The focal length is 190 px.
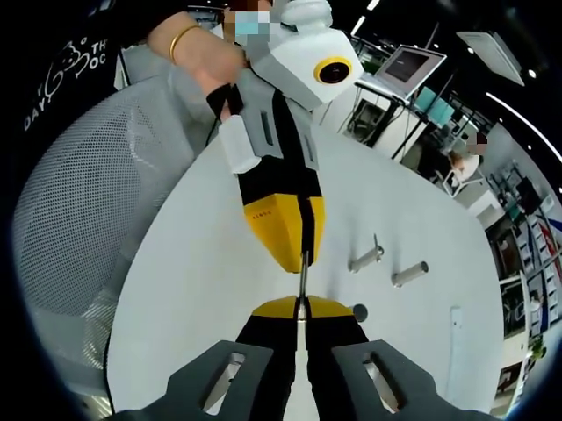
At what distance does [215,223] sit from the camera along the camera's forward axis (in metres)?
0.231

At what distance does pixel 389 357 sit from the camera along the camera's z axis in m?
0.043

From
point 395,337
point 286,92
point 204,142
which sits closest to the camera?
point 286,92

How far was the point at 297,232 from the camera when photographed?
10.3 cm

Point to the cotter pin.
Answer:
(303, 279)

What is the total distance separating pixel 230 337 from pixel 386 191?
0.408 metres

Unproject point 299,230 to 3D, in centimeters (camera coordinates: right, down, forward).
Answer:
(0.4, 0.9, 10.4)

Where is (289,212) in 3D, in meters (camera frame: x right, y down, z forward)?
(-0.001, -0.001, 0.101)

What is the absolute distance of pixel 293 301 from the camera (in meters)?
0.106

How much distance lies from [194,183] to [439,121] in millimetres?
1906

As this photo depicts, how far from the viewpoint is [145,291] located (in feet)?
0.499

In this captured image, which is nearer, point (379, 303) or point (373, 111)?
point (379, 303)

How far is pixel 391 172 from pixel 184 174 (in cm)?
48.5

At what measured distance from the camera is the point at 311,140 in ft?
0.485

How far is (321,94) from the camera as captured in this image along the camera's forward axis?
124 mm

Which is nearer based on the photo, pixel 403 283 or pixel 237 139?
pixel 237 139

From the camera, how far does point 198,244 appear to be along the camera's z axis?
0.208 m

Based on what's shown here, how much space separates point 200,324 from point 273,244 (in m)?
0.145
